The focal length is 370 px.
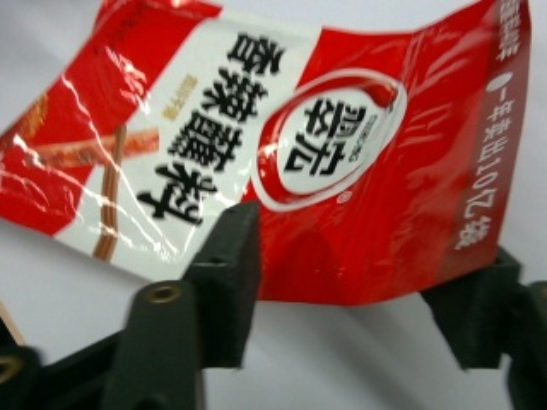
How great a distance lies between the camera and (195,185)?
153 millimetres

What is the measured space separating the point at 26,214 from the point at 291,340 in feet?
0.359

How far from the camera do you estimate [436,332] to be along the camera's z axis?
0.125 metres

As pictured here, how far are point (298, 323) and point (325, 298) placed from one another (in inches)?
1.52

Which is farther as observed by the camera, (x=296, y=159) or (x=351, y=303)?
(x=296, y=159)

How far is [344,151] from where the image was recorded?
0.504 ft

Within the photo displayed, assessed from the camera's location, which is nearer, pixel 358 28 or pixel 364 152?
pixel 364 152

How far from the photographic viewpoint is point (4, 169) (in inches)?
6.09

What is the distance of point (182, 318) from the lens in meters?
0.062

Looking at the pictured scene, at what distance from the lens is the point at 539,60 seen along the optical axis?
177mm

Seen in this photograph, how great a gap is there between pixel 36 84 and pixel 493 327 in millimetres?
233

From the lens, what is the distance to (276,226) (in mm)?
137

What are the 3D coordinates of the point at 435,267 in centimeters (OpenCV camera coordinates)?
(3.5, 1.3, 7.7)

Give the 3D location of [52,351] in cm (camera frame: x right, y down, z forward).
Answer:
(-7.8, 5.2, 13.8)

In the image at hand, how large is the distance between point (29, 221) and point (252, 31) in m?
0.135

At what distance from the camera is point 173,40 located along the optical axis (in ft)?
0.606
